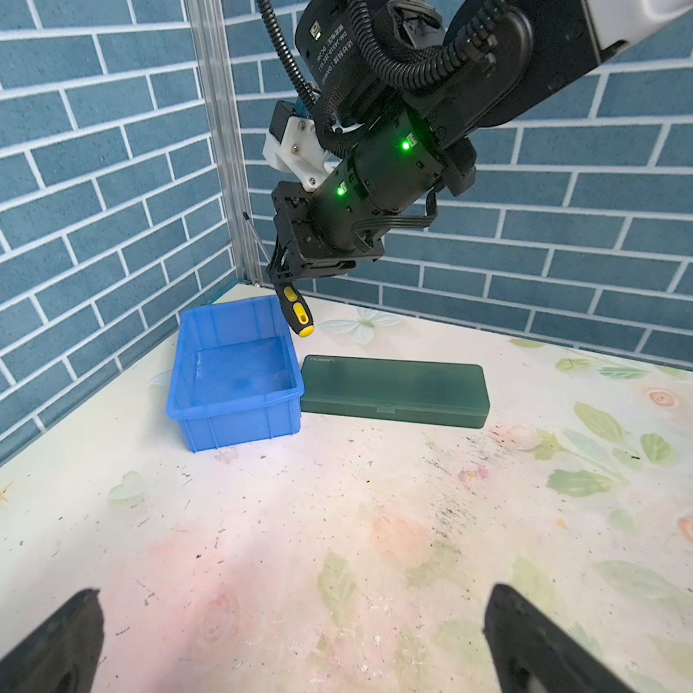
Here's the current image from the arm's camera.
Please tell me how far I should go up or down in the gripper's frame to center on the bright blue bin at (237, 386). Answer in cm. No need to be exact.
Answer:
15 cm down.
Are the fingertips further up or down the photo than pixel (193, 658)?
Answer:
Up.
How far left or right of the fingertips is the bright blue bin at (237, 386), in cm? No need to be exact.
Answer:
7 cm left.
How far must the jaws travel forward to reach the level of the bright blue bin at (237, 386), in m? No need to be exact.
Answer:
0.34 m.
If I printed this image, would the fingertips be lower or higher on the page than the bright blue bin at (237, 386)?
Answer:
Lower.
